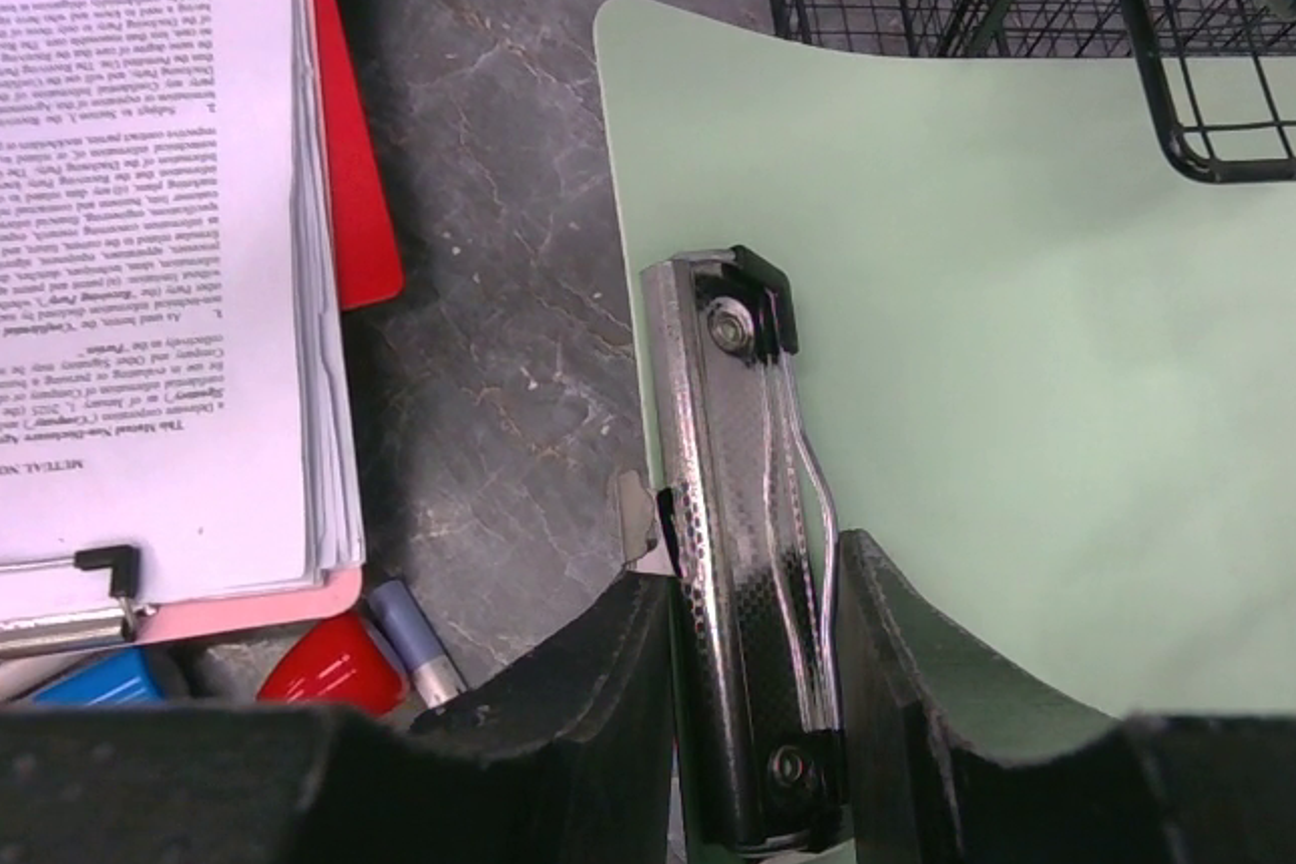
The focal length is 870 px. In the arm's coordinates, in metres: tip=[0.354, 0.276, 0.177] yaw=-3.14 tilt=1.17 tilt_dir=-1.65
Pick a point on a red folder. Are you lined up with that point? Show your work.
Red folder: pixel (364, 238)
Going straight down, the gripper lands at: (761, 548)
Offset right in the picture ~ -0.110 m
Offset up in the picture ~ 0.118 m
Picture right, in the arm's axes = (cos(yaw), sin(yaw)) = (cos(-3.14), sin(-3.14)) = (-1.000, -0.002)
Picture up, in the arm's axes = (-sin(yaw), cos(yaw)) = (0.002, -1.000)
Move = offset right * picture right + offset up * picture up = -0.110 * (-1.000, -0.002) + 0.118 * (0.002, -1.000) = (0.110, -0.118) m
New position = tip + move = (0.354, 0.276) + (0.110, -0.118) = (0.464, 0.158) m
Length of the move = sqrt(0.110**2 + (-0.118)**2) = 0.161 m
Lined up (within 0.02 m)? 0.161 >= 0.02, so no
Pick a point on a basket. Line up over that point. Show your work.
Basket: pixel (860, 15)
Going straight down, the gripper lands at: (761, 548)
Offset right in the picture ~ 0.070 m
Offset up in the picture ~ 0.264 m
Picture right, in the arm's axes = (cos(yaw), sin(yaw)) = (cos(-3.14), sin(-3.14)) = (-1.000, -0.002)
Picture up, in the arm's axes = (-sin(yaw), cos(yaw)) = (0.002, -1.000)
Move = offset right * picture right + offset up * picture up = 0.070 * (-1.000, -0.002) + 0.264 * (0.002, -1.000) = (-0.069, -0.264) m
New position = tip + move = (0.354, 0.276) + (-0.069, -0.264) = (0.285, 0.012) m
Length of the move = sqrt((-0.069)**2 + (-0.264)**2) = 0.273 m
Lined up already (within 0.02 m)? 0.273 >= 0.02, so no
